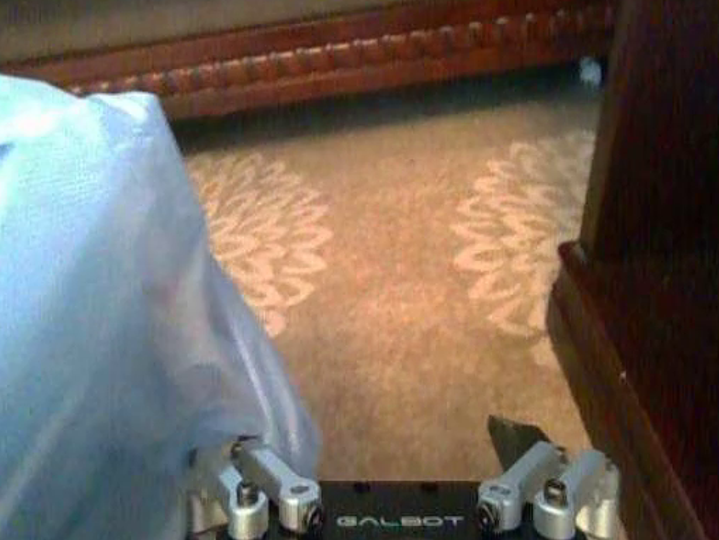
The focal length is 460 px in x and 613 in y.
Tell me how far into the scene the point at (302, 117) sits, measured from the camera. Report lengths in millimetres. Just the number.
826
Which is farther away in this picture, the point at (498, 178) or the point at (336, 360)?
point at (498, 178)
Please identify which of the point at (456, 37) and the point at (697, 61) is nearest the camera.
point at (697, 61)
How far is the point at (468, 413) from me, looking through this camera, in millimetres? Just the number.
411
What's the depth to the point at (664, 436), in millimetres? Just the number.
287
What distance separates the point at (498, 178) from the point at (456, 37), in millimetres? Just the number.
162
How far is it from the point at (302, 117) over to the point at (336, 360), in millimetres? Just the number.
459
